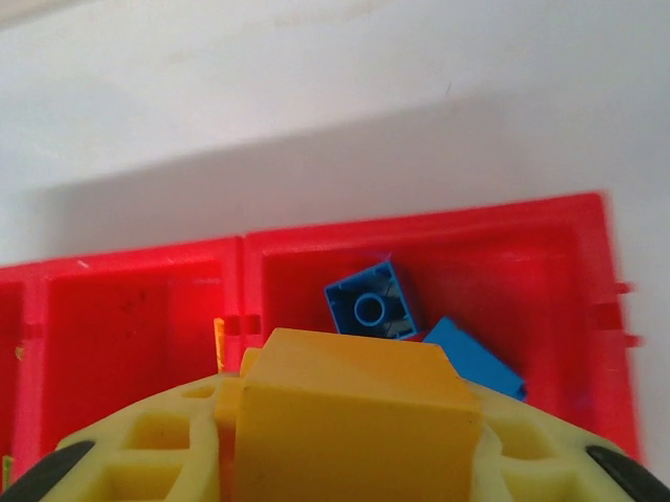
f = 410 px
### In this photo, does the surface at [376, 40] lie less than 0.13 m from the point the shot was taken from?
No

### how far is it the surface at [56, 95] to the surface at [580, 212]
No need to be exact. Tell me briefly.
Looks like 0.39 m.

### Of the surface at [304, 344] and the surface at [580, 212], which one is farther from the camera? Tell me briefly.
The surface at [580, 212] is the farther one.

